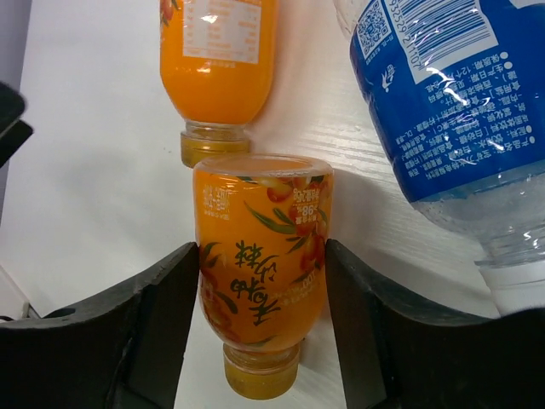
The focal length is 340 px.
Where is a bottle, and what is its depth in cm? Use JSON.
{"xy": [218, 43], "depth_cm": 15.7}
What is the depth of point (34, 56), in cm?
45.0
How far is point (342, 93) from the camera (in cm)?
18.1
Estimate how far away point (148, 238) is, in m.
0.279
